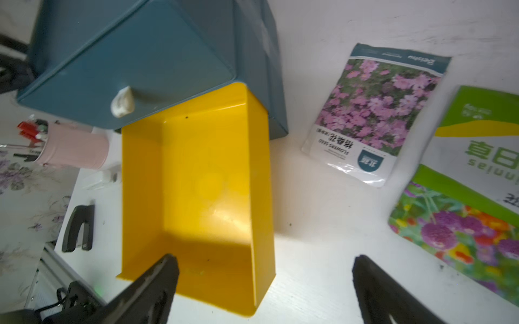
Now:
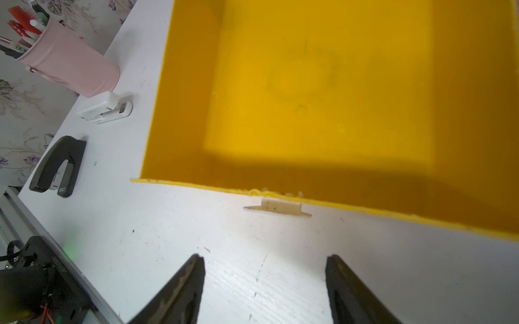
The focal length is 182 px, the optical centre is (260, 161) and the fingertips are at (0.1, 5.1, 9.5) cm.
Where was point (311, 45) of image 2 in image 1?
[212, 164]
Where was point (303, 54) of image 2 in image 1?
[208, 170]
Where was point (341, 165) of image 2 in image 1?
[232, 246]
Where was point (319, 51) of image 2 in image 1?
[216, 169]
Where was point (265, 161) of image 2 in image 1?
[196, 241]
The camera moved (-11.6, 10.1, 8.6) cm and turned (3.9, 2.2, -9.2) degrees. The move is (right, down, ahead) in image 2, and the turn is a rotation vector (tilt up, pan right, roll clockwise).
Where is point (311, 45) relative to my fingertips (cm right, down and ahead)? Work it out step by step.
Same point in image 1: (212, 164)
Lens distortion: small
Corrected for the turn = (212, 164) rotated by (-3.9, -2.2, 9.2) degrees = (204, 168)
Parallax in y = 168 - 45 = 123 px
Pixels from centre = 168 - 161 = 7 px
Depth = (focal length × move down - pixels from centre × move ahead) / parallax = (182 × 10.1 - 7 × 8.6) / 123 = (1838.2 - 60.2) / 123 = 1778 / 123 = 14.5 cm
Right of the camera ≈ 4.1 cm
Down from the camera ≈ -8.6 cm
From the fingertips = (right, down, depth) - fingertips = (4.1, -8.6, 14.5) - (0.1, 5.1, 9.5) = (4.0, -13.7, 5.0) cm
If I closed now, would that point be between the fingertips? no
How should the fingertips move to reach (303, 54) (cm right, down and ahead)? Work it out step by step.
Same point in image 1: (208, 170)
Lens distortion: small
Corrected for the turn = (208, 170) rotated by (-3.9, -2.2, 9.2) degrees = (198, 173)
Parallax in y = 173 - 54 = 119 px
Pixels from centre = 173 - 161 = 12 px
Depth = (focal length × move down - pixels from centre × move ahead) / parallax = (182 × 10.1 - 12 × 8.6) / 119 = (1838.2 - 103.2) / 119 = 1735 / 119 = 14.6 cm
Right of the camera ≈ 3.5 cm
Down from the camera ≈ -8.0 cm
From the fingertips = (right, down, depth) - fingertips = (3.5, -8.0, 14.6) - (0.1, 5.1, 9.5) = (3.4, -13.1, 5.1) cm
If I closed now, would that point be between the fingertips? no
